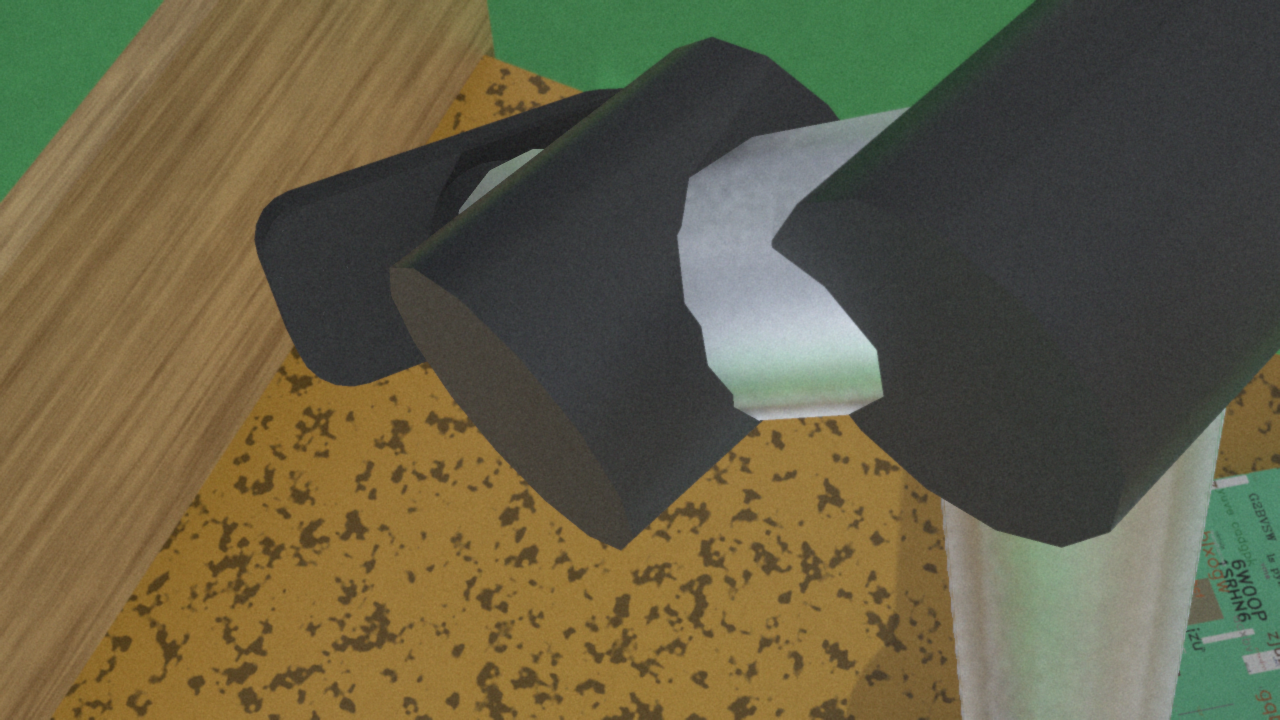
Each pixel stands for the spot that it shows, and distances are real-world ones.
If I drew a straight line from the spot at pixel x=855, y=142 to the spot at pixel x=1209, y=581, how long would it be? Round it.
approx. 50 centimetres

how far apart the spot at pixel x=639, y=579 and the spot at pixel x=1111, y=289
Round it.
approx. 50 centimetres

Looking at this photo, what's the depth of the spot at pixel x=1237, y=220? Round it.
approx. 19 centimetres

